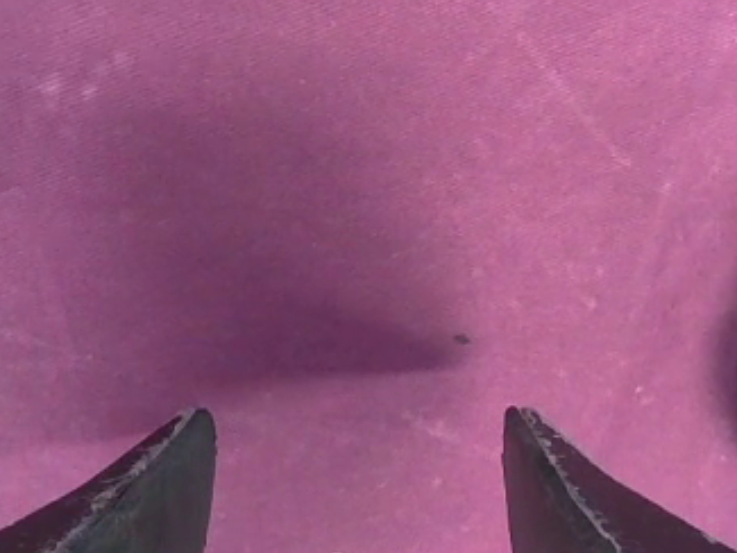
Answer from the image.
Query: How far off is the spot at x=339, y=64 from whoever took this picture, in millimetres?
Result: 136 mm.
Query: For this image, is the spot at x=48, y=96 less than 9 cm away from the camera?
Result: No.
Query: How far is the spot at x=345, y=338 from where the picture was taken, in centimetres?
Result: 15.7 cm.
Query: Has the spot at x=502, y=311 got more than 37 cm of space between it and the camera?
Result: No.
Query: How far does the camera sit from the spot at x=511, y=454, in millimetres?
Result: 136 mm.
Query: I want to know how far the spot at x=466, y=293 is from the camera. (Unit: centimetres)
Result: 15.7 cm.
